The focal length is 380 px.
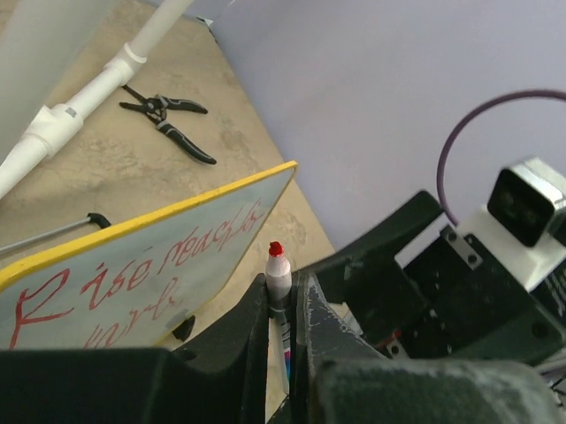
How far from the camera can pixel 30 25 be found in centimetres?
15.3

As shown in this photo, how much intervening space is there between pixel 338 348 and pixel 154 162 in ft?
1.684

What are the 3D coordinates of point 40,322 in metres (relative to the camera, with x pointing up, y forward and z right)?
(-0.053, 0.189, -0.116)

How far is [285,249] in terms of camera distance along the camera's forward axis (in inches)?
27.41

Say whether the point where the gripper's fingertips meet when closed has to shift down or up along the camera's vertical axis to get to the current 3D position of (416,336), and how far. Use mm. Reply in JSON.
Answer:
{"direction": "down", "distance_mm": 60}

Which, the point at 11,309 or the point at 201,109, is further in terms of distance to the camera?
the point at 201,109

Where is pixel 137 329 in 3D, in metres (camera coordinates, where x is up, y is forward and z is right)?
(-0.097, 0.318, -0.119)

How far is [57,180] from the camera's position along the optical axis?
16.54 inches

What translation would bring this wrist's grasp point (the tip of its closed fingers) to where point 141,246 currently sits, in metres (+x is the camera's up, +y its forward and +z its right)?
(0.005, 0.075, -0.083)

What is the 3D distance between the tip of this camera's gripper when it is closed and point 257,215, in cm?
24.6

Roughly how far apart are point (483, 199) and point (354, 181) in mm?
268

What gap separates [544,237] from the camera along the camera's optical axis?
21.1 centimetres

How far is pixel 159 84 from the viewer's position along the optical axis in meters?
0.640

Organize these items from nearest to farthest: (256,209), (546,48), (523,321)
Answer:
(523,321)
(256,209)
(546,48)

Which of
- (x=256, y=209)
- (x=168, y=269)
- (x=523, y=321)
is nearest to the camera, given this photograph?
(x=523, y=321)

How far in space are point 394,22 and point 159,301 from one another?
0.700 m

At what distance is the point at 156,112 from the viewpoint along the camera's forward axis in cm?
58.9

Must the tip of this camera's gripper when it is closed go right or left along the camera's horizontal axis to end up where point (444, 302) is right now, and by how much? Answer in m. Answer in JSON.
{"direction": "right", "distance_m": 0.104}

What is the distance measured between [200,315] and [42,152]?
248mm

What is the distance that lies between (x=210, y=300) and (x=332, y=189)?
477 millimetres

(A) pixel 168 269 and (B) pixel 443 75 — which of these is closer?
(A) pixel 168 269

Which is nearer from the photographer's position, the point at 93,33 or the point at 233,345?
the point at 233,345

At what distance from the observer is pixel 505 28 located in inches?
25.72

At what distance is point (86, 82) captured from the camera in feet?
1.698

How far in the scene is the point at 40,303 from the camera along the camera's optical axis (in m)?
0.178

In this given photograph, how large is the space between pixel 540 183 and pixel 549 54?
0.591 meters

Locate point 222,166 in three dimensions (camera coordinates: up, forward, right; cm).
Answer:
(7.8, 66.5, -10.3)
